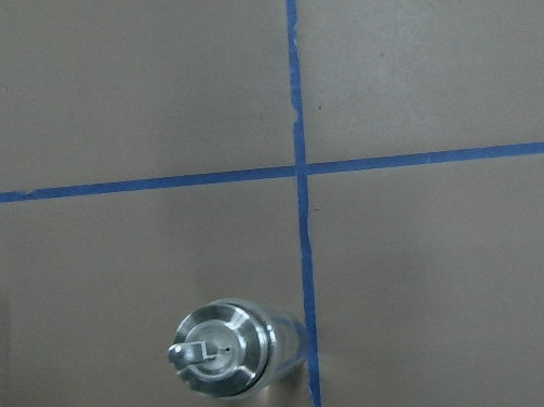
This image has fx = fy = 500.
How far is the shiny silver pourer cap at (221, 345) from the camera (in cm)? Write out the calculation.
True span ≈ 5.1 cm
Edge pixels: (202, 392), (239, 305)
Span in pixels = √((239 - 202)² + (392 - 305)²) = 95 px
Depth = focal length × true span / span in pixels = 500 × 5.1 / 95 = 26.8 cm
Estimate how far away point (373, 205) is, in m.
0.442
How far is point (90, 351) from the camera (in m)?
0.453
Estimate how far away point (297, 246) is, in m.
0.445
